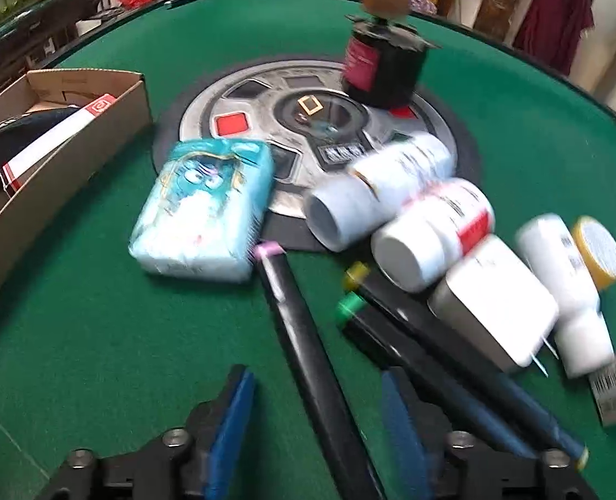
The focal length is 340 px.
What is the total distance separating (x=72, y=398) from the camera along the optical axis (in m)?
0.11

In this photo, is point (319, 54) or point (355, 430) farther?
point (319, 54)

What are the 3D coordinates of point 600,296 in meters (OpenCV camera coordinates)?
(0.188, 0.024, 0.154)

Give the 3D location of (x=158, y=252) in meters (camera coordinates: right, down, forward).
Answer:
(-0.062, 0.000, 0.131)

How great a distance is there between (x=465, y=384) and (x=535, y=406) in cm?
3.6

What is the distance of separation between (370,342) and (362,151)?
0.12 m

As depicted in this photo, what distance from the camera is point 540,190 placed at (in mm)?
203

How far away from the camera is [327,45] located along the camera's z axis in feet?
0.98

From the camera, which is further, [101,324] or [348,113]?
[348,113]

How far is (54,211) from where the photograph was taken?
161 millimetres

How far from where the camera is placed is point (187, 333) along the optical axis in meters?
0.13

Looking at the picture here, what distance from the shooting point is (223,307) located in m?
0.14

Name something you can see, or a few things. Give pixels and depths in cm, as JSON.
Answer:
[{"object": "blue tissue pack", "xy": [206, 210], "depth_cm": 14.1}, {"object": "white charger", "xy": [496, 309], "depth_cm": 11.8}, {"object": "green table", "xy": [47, 319], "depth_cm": 12.5}, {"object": "dark jar", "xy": [384, 63], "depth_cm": 19.8}]

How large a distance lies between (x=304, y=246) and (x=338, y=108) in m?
0.12

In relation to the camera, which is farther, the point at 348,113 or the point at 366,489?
the point at 348,113

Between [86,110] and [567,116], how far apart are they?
482 mm

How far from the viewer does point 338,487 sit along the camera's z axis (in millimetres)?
95

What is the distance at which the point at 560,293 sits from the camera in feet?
0.41
